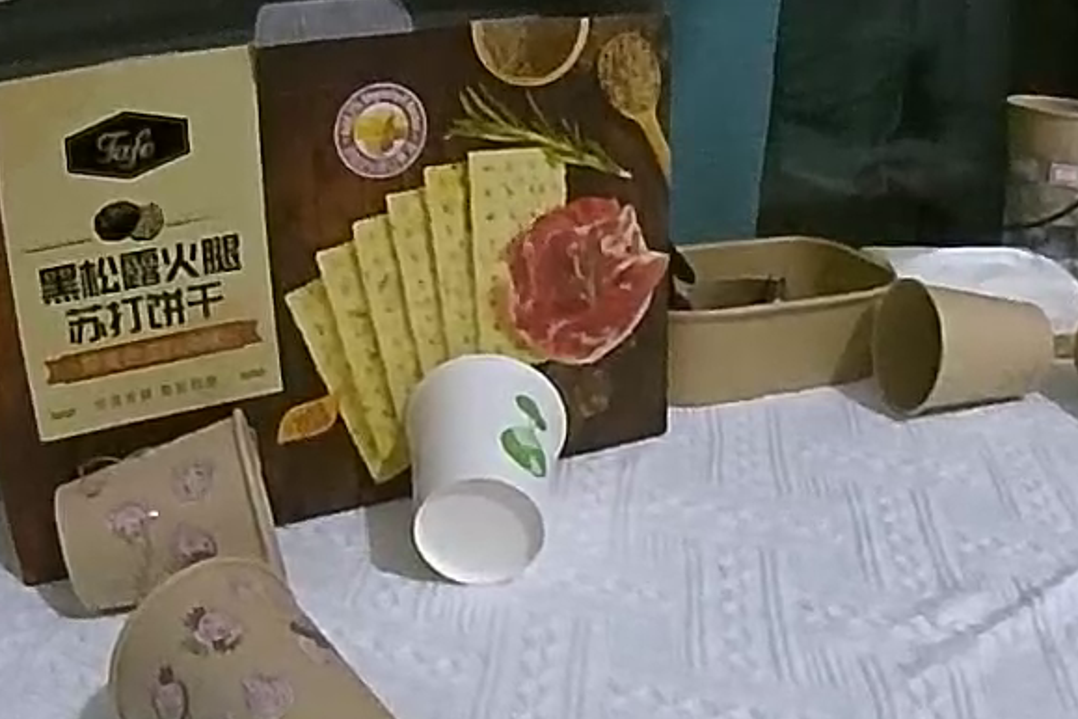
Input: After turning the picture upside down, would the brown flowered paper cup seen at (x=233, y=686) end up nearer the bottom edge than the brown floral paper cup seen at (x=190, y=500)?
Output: no
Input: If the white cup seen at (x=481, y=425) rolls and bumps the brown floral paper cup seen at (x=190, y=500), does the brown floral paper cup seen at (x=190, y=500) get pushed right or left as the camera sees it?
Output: left
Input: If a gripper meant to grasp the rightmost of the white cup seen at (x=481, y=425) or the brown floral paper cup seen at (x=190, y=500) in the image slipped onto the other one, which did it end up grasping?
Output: the brown floral paper cup
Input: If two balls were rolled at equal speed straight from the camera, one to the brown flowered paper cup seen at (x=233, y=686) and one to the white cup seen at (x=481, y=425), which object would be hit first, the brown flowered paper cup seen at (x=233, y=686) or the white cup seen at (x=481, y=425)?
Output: the brown flowered paper cup
